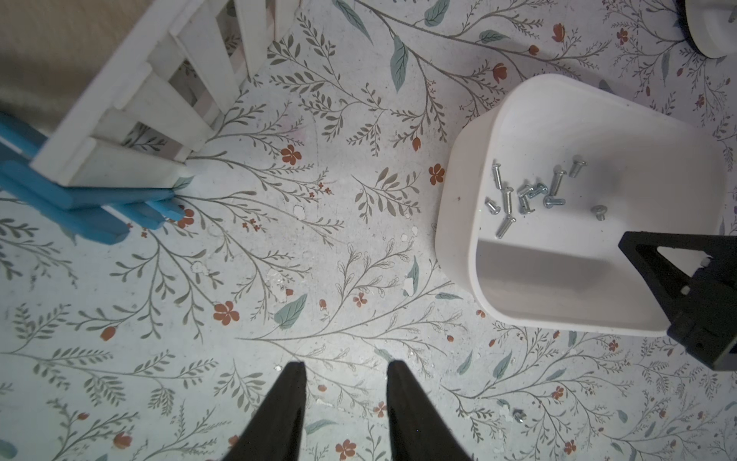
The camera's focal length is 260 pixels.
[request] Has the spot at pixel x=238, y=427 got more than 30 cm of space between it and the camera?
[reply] no
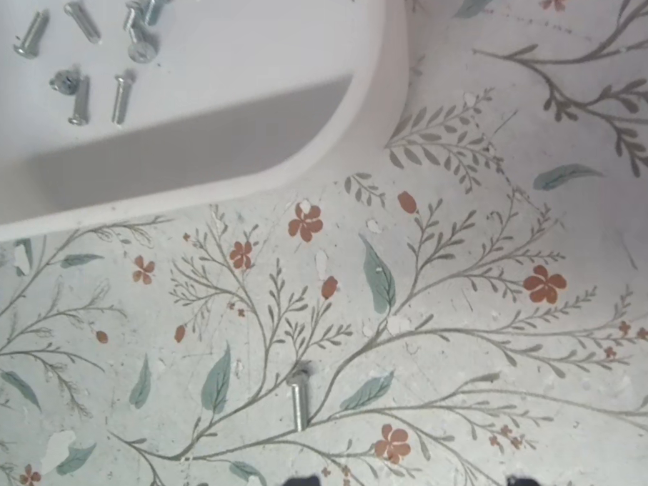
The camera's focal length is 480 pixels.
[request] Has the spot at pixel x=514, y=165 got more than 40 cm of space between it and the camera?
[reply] no
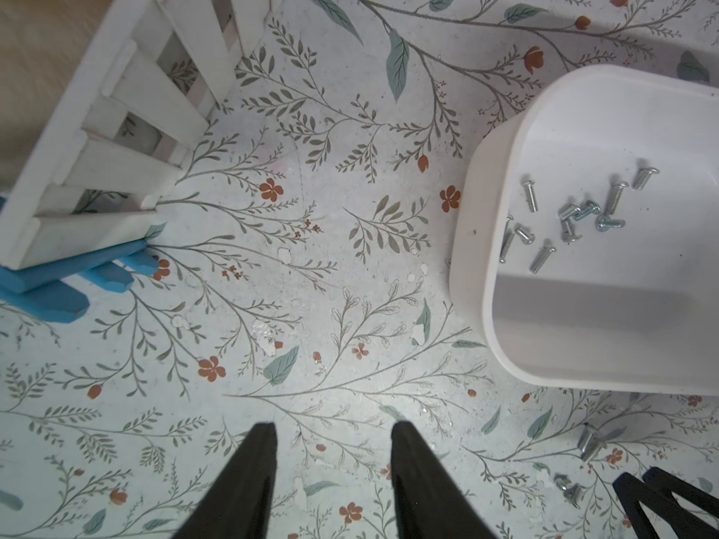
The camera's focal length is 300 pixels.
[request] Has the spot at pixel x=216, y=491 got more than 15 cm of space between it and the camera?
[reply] no
